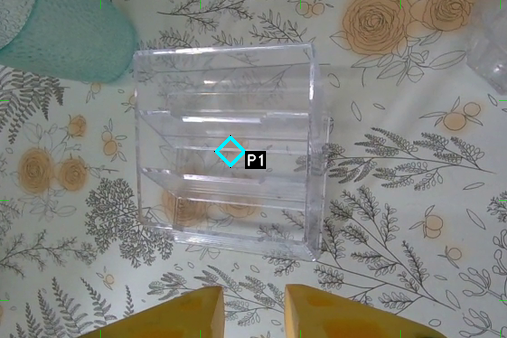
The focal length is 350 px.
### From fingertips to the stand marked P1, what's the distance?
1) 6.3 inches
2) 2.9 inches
1)

